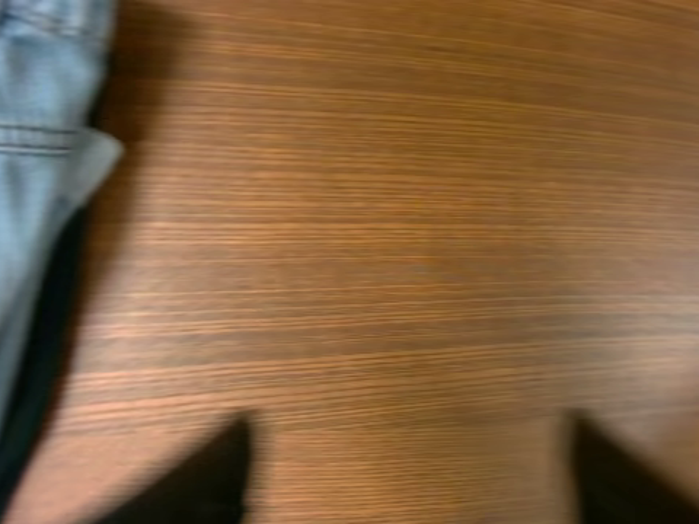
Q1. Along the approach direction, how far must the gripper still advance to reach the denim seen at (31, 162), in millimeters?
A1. ~102 mm

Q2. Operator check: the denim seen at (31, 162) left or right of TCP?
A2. left

